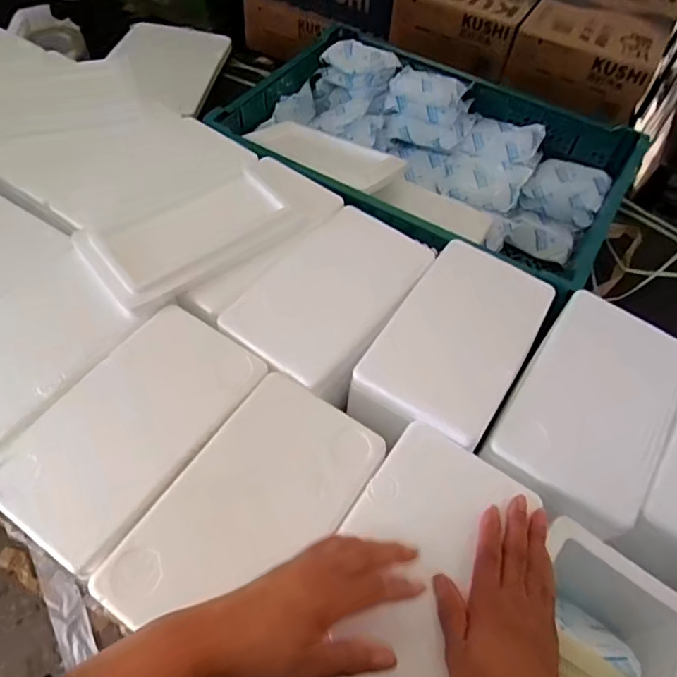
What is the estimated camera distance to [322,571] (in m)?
0.375

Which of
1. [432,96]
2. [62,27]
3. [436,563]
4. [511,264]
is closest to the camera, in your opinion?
[436,563]

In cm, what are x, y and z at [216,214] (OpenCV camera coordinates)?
(-16.4, -16.6, 68.9)

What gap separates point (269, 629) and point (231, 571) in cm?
11.3

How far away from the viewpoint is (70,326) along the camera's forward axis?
56.1cm

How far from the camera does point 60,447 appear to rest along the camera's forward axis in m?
0.482

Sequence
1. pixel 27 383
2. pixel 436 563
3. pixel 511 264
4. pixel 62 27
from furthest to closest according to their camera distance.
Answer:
1. pixel 62 27
2. pixel 511 264
3. pixel 27 383
4. pixel 436 563

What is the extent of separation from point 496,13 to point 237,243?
0.763m

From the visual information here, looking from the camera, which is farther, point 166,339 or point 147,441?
point 166,339

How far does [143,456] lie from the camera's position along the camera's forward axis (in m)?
0.484

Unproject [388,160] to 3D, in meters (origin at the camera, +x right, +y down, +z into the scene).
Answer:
(0.077, -0.275, 0.796)

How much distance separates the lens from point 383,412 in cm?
53.6

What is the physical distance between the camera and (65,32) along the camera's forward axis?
1.109 meters

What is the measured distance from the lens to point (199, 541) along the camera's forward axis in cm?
44.7

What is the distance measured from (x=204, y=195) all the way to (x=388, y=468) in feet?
1.453

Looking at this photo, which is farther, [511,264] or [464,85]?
[464,85]

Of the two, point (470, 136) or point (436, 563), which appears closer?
point (436, 563)

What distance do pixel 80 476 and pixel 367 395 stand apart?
28.3 cm

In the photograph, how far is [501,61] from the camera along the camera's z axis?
1.039 m

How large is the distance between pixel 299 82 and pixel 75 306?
1.974 feet

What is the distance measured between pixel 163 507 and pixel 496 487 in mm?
308

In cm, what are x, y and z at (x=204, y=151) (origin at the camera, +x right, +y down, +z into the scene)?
(-18.9, -26.3, 72.6)

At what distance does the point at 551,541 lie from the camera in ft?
1.574
